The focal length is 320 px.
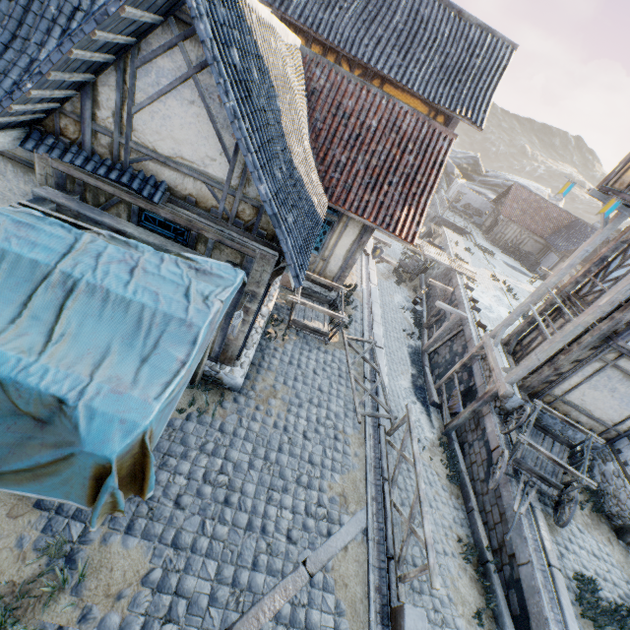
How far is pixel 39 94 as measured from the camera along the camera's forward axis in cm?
401

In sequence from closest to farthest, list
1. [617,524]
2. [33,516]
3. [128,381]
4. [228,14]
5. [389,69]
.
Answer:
1. [128,381]
2. [228,14]
3. [33,516]
4. [617,524]
5. [389,69]

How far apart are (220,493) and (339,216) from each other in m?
8.09

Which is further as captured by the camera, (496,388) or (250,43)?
(496,388)

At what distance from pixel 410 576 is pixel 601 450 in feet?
31.0

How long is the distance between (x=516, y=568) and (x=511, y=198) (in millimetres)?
36047

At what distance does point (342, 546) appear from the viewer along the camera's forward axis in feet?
18.8

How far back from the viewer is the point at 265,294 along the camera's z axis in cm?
623

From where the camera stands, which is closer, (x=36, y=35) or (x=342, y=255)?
(x=36, y=35)

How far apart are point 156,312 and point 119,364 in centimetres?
82

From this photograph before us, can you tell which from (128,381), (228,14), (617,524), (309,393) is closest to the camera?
(128,381)

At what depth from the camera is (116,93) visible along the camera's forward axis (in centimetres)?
450

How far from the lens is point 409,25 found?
1201cm

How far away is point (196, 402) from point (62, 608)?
3.20m

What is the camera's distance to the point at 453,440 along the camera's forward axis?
39.7ft

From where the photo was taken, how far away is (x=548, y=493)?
8289 mm

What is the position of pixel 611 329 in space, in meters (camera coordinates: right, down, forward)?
(8.39, 0.40, 8.91)

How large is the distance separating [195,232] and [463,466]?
37.3 ft

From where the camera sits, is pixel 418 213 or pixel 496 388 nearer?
pixel 418 213

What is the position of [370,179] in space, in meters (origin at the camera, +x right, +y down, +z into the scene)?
(1.71, -4.15, 9.66)

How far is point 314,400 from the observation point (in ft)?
26.3

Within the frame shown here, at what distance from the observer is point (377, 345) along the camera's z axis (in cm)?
1077

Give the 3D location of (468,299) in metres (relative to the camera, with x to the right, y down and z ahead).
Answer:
(8.81, -0.88, 18.12)
